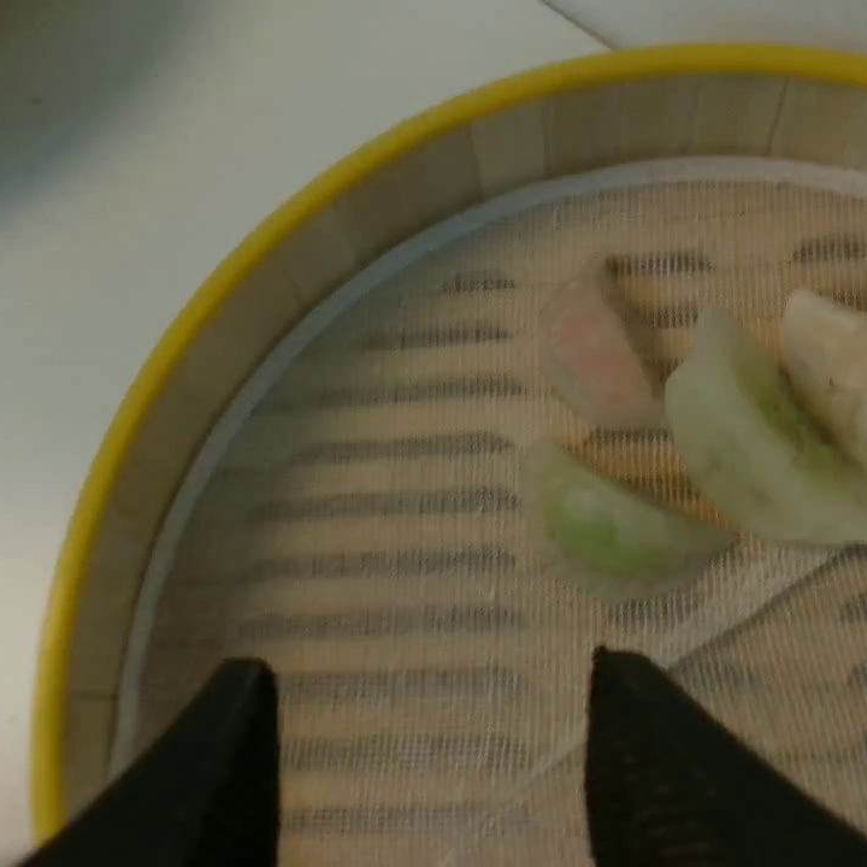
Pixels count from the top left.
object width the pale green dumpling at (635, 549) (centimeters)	2.3
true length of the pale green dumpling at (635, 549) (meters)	0.039
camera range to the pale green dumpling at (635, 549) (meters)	0.235
